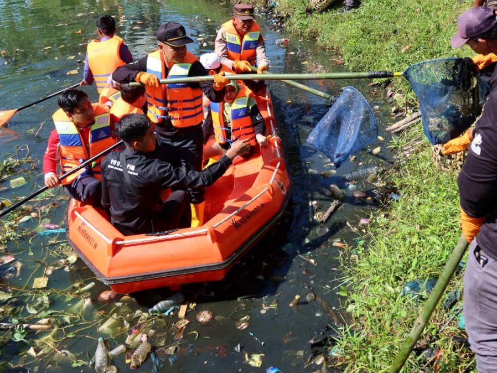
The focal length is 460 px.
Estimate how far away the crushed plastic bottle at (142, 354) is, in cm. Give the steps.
Opposite edges: (149, 342), (131, 368)
Physical size ≈ 26.3 cm
Apparent size = √((149 − 131)² + (368 − 342)²) = 32 px
Depth = focal length × physical size / apparent size = 460 × 26.3 / 32 = 378.1 cm
